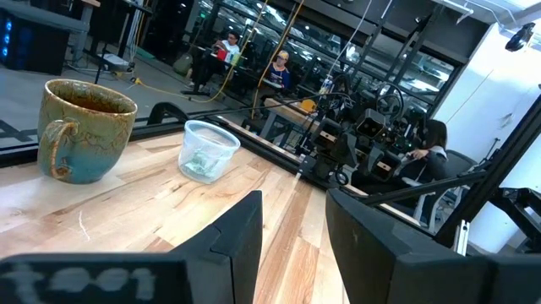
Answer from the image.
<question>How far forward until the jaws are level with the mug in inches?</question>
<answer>For the fingertips to be even with the mug, the arm must advance 7.8 in.</answer>
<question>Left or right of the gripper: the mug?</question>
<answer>Compared with the jaws, the mug is off to the left.</answer>
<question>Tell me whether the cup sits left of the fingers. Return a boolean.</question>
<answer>true</answer>
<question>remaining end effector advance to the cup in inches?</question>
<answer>Depth-wise, along the approach, the cup lies in front of the fingers by 13.9 in.</answer>
